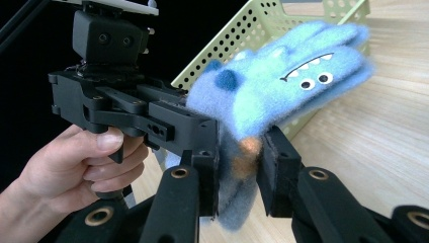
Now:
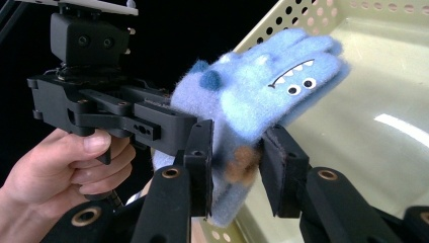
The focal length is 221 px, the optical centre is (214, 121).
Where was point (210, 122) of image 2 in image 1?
moved
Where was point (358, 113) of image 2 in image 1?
hidden
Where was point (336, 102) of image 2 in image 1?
hidden
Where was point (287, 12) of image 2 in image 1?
[232, 31]
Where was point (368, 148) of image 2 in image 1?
hidden
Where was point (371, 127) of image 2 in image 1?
hidden
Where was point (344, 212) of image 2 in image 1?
on the gripper
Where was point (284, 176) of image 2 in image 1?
on the gripper
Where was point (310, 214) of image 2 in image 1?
on the gripper
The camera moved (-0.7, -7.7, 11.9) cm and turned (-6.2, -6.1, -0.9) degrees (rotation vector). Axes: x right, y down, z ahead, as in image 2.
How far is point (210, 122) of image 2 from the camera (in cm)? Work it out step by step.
Same point in image 1: it moved, so can't triangulate
Depth by eye ≈ 11.4 cm
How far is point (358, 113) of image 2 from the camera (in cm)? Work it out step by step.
Same point in image 1: hidden, so can't triangulate
Depth by eye ≈ 20.7 cm
